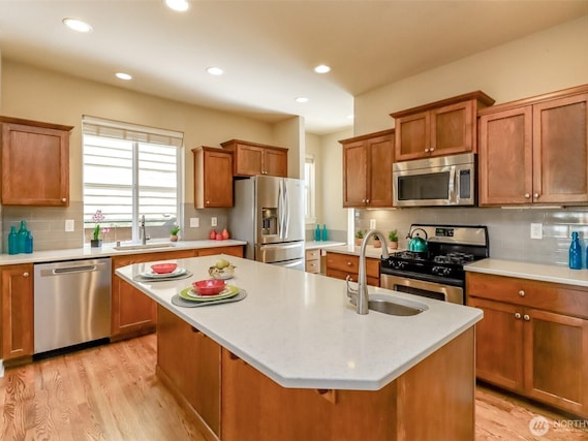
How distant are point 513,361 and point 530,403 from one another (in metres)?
0.31

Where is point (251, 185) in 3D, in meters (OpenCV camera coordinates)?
(-0.55, -0.46, 4.12)

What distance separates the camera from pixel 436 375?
3.76ft

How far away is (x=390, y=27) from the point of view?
2.49 meters

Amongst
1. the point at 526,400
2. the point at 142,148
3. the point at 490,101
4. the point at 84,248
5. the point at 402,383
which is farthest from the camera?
the point at 142,148

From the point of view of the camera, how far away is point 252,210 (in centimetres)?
411

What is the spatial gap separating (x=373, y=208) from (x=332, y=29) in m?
1.77

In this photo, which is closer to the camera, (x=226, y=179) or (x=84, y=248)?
(x=84, y=248)

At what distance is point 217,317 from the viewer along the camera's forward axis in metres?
1.29

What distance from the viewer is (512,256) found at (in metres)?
2.65

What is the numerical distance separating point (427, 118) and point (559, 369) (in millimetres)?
2092

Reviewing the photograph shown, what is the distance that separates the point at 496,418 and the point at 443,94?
9.04ft

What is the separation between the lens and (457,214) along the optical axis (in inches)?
118

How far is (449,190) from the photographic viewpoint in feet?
8.90

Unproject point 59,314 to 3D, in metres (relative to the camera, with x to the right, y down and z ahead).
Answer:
(-2.13, 0.85, 2.86)

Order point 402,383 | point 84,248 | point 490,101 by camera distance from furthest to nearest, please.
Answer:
point 84,248 > point 490,101 > point 402,383

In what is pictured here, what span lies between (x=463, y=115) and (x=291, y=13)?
5.21ft

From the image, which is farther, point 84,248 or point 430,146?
point 84,248

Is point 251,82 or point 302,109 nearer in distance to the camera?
point 251,82

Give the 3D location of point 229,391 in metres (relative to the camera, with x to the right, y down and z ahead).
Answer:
(-0.31, 0.84, 1.55)

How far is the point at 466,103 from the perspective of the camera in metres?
2.60

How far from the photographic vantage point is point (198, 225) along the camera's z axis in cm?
438

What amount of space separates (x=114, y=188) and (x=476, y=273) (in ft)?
12.8
